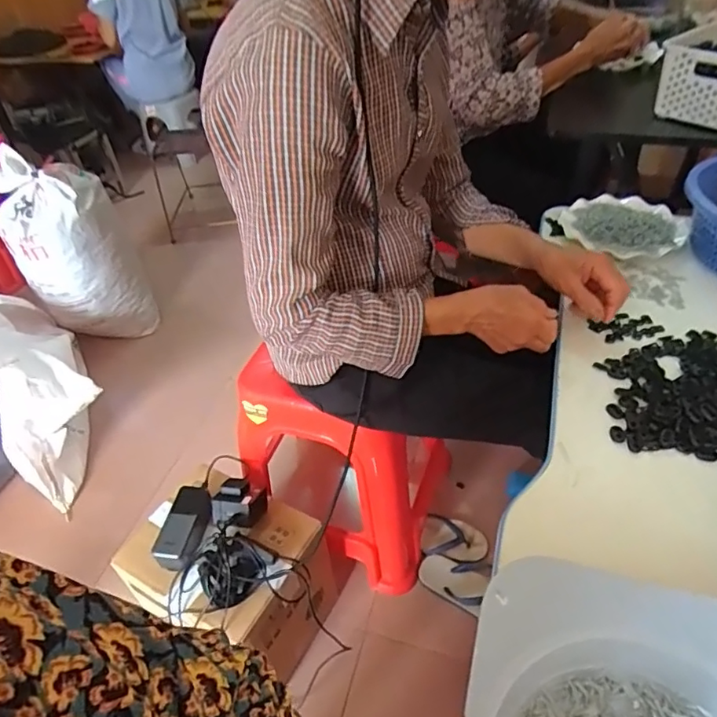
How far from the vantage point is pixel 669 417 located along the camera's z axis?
1.964 feet

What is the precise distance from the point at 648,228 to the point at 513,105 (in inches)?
16.63

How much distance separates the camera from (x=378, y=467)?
37.50 inches

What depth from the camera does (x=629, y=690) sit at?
1.180 ft

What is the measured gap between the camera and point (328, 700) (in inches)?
39.55

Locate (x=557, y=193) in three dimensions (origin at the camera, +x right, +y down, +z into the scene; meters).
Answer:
(0.400, -0.330, 1.111)

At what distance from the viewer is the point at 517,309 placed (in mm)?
668

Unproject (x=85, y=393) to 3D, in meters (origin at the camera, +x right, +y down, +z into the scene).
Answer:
(-0.617, 0.081, 1.241)

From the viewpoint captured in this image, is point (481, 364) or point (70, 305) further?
point (70, 305)

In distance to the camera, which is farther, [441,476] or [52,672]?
[441,476]

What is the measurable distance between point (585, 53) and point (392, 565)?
43.07 inches

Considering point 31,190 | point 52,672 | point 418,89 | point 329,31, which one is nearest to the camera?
point 52,672

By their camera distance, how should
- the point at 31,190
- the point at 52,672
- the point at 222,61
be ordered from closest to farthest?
the point at 52,672
the point at 222,61
the point at 31,190

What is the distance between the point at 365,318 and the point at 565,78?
80.4cm

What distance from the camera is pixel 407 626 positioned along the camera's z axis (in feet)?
3.501

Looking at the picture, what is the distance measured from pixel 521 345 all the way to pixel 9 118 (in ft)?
8.097

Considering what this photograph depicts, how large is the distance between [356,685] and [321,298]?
78.4 centimetres

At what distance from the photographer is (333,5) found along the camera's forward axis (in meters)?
0.536

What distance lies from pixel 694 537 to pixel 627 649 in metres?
0.222

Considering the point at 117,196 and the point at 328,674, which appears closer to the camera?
the point at 328,674

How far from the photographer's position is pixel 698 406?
60.1cm

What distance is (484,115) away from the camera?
110.0 centimetres

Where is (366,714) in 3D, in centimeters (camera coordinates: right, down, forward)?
(1.5, 65.7, 98.9)
